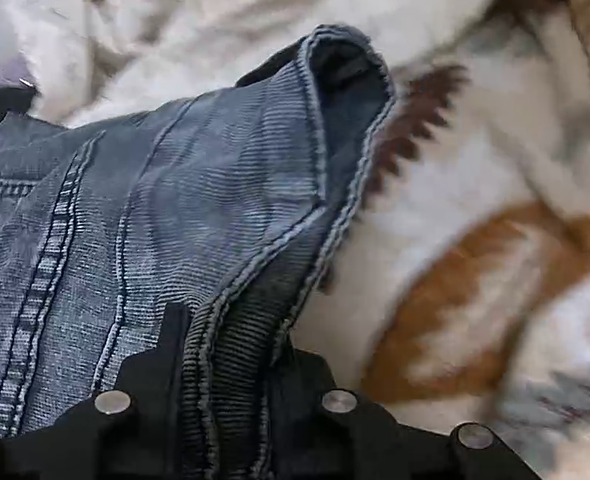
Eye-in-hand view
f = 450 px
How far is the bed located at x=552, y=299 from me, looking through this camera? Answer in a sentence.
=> The bed located at x=552, y=299 lies at roughly 21.1 cm from the camera.
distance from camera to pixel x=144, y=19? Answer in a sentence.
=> The range from the camera to pixel x=144, y=19 is 44.5 cm.
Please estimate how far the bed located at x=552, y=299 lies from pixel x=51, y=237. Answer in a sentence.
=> The bed located at x=552, y=299 and pixel x=51, y=237 are 23.7 cm apart.
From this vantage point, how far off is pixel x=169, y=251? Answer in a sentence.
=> From the lens, pixel x=169, y=251 is about 13.1 cm away.
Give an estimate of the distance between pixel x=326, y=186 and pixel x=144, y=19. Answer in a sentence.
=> Pixel x=326, y=186 and pixel x=144, y=19 sit about 44.0 cm from each other.
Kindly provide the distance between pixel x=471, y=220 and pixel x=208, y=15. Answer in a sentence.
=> Measured point to point, pixel x=471, y=220 and pixel x=208, y=15 are 32.6 cm apart.
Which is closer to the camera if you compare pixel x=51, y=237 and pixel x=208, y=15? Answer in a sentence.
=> Of pixel x=51, y=237 and pixel x=208, y=15, nearest the camera position is pixel x=51, y=237.
